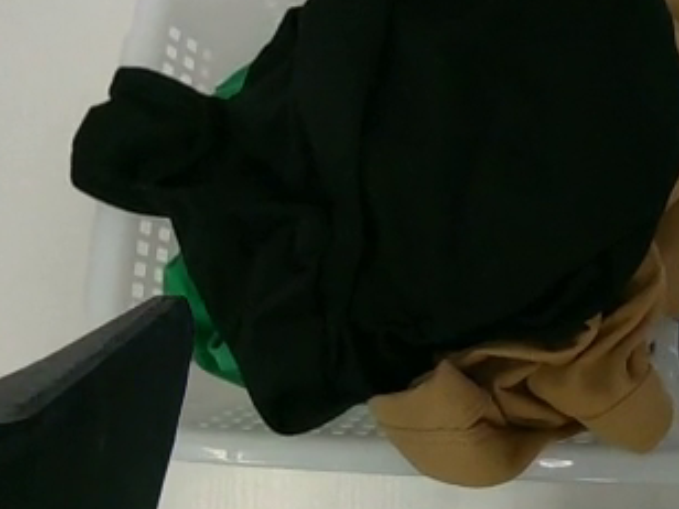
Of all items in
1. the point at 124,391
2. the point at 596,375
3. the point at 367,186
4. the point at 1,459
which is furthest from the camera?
the point at 596,375

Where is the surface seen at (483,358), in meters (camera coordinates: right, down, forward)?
(0.056, 0.040, 0.331)

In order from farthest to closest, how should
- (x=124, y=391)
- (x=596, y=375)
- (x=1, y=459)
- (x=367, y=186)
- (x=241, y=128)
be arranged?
1. (x=241, y=128)
2. (x=596, y=375)
3. (x=367, y=186)
4. (x=124, y=391)
5. (x=1, y=459)

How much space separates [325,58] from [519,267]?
101 millimetres

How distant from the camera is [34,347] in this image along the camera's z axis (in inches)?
21.08

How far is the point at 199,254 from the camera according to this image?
374 mm

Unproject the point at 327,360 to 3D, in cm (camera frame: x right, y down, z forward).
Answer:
(-0.4, 4.0, 33.8)

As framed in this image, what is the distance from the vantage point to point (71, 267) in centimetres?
54.0

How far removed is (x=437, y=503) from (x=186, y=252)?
0.617 feet

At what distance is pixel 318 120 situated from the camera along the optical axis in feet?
0.977

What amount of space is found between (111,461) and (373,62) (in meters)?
0.201

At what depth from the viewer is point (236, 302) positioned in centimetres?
36.6

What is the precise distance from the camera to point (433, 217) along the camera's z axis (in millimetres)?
298

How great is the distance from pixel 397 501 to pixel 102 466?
0.361 meters

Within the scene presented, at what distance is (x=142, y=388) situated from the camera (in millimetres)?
131

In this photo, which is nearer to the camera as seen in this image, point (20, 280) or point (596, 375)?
point (596, 375)

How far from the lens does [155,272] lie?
42.8 cm

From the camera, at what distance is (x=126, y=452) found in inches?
4.93

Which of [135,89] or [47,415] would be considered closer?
[47,415]

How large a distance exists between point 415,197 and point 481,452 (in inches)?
4.00

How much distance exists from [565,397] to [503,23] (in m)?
0.143

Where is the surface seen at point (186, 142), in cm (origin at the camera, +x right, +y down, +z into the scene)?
(-6.5, -4.9, 38.1)

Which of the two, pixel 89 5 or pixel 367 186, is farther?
pixel 89 5
